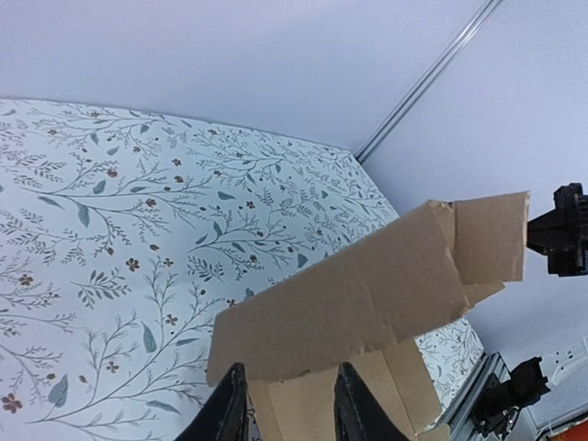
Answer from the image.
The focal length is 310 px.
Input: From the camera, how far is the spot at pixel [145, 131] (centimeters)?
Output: Approximately 49.2 cm.
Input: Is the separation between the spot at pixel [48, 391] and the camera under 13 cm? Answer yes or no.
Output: No
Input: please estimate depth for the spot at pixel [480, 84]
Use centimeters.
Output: 71.5 cm or so.
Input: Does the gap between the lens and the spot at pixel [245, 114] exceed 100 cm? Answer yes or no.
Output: No
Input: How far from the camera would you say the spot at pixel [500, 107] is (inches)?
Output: Depth: 26.8 in.
